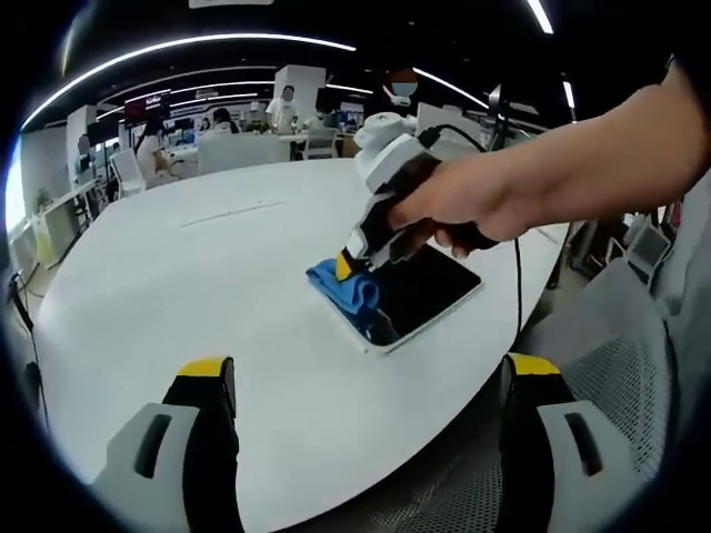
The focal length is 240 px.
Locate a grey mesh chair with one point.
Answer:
(623,389)

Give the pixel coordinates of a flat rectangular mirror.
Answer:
[429,292]

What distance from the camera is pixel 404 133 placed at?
0.195 meters

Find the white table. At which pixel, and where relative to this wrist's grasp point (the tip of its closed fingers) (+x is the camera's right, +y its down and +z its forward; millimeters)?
[223,290], offset (-211, -14, 187)

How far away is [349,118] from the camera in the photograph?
4.424 m

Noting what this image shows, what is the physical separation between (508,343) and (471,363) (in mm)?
71

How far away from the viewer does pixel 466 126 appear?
1.193 meters

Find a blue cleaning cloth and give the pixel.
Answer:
(347, 288)

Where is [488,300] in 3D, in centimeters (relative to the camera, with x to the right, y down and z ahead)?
(19.3, 5.3, 33.2)

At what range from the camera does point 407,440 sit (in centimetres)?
16.4

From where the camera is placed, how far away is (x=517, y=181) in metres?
0.122

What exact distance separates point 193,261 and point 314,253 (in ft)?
0.811

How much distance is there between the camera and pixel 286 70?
343.4 cm

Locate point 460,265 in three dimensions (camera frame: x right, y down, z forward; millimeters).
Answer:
(171, -1, 399)

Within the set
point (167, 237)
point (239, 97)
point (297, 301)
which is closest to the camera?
point (297, 301)

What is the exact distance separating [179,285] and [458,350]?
0.433 metres

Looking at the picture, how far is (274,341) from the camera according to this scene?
9.77 inches

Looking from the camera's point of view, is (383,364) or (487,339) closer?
(383,364)

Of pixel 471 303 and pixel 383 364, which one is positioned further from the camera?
pixel 471 303

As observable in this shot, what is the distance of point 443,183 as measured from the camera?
0.549 ft

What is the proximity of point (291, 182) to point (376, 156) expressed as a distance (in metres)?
0.748
